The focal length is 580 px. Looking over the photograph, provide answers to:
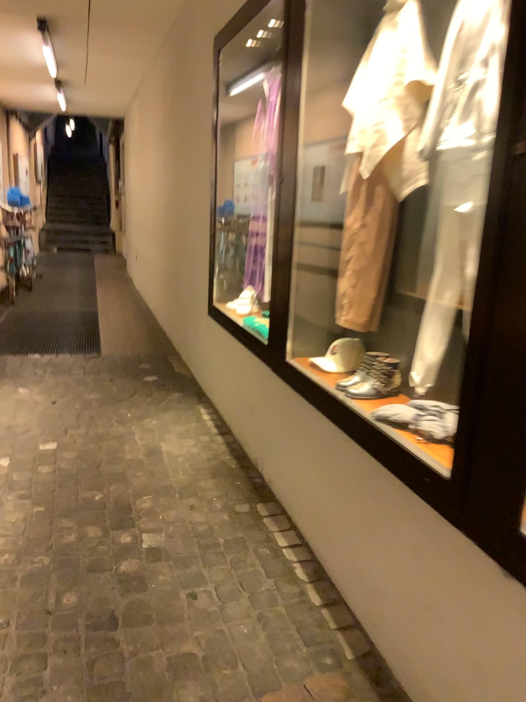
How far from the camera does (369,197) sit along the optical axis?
6.81ft

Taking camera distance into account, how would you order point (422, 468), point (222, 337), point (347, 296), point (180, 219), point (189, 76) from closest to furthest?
point (422, 468) < point (347, 296) < point (222, 337) < point (189, 76) < point (180, 219)

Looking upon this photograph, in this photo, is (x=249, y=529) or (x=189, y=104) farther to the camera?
(x=189, y=104)

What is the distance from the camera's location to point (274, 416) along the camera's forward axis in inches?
101

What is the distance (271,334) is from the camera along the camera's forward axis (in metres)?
2.53

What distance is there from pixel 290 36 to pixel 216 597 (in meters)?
1.99

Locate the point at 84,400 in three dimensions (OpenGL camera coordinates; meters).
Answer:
(-1.08, -0.35, -3.57)

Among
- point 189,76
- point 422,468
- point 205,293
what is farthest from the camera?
point 189,76

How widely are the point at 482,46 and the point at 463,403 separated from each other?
2.99ft

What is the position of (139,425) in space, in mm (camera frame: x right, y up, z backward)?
(-683, -456, -3266)

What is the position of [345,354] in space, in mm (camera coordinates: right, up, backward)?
(318, -40, -2232)

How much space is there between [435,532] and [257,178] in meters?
2.33

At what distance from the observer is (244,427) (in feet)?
9.91

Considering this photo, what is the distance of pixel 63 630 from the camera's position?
67.4 inches

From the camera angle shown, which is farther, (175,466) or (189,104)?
(189,104)

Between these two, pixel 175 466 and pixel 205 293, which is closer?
pixel 175 466

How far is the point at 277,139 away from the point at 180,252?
201 centimetres

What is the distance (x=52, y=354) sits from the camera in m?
4.57

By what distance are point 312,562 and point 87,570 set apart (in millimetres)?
785

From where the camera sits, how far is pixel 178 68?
457cm

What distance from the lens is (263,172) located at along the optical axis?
3.17 meters

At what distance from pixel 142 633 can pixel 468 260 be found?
4.70 feet

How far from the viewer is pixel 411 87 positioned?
1.83 meters
